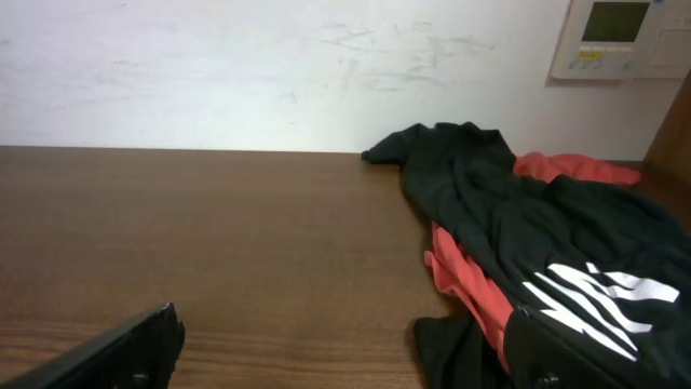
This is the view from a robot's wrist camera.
Are my fingertips within 700 mm of the dark garment at [579, 247]? Reply YES or NO.

YES

